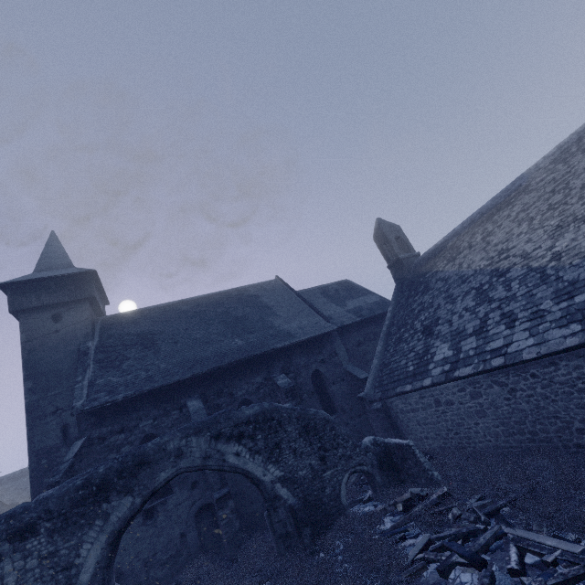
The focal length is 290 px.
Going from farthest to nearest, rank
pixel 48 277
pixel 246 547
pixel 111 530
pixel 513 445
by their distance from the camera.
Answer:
pixel 48 277 → pixel 246 547 → pixel 513 445 → pixel 111 530

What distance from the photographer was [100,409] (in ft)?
41.1

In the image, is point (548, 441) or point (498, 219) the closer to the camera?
point (548, 441)

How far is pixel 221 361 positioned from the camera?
1490 cm

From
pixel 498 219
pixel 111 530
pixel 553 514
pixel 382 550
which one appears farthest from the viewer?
pixel 498 219

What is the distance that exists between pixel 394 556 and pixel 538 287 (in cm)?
839

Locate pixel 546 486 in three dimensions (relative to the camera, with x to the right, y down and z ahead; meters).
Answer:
(5.89, 4.51, 6.79)

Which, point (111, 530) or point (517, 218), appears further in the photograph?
point (517, 218)

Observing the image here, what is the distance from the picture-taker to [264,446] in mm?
9805

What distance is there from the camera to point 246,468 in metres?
9.41

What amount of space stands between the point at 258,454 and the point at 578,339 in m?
9.46

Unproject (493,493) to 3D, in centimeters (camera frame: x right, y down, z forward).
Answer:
(524, 524, 764)

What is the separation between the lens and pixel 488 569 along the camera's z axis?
5336 mm

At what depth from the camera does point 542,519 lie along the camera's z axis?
5.83 m

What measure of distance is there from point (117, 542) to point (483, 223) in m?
18.1

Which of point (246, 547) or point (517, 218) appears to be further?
point (517, 218)

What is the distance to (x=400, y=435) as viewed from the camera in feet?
44.5

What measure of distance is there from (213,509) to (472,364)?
11690 mm

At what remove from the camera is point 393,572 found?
20.4ft

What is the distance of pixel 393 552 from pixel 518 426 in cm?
529

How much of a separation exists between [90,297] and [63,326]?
79.7 inches

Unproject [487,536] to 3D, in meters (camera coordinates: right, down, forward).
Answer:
(4.14, 5.16, 6.20)

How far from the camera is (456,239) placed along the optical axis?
601 inches
